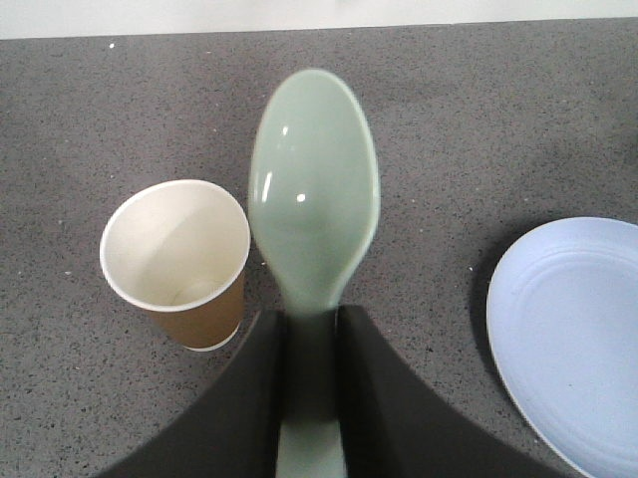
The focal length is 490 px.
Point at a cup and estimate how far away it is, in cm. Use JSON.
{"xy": [175, 243], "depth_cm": 34.9}
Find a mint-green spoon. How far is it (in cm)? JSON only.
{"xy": [313, 193], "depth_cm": 12.6}
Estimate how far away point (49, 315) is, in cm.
39.8
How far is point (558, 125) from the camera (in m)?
0.523
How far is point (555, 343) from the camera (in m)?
0.391
